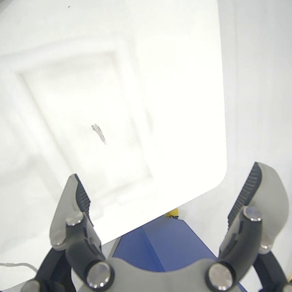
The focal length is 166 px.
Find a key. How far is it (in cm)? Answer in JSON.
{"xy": [100, 132], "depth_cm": 27.7}
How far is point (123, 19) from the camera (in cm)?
24.3
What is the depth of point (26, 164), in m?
0.242
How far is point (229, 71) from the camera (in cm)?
117.7
